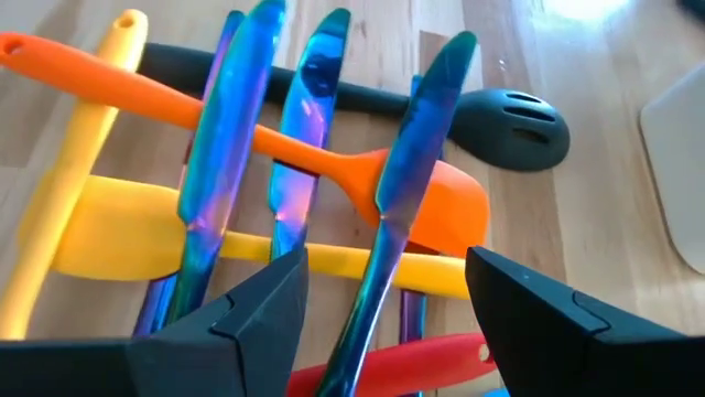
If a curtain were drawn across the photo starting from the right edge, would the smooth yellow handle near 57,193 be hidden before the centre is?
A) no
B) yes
A
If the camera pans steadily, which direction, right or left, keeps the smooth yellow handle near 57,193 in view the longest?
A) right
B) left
B
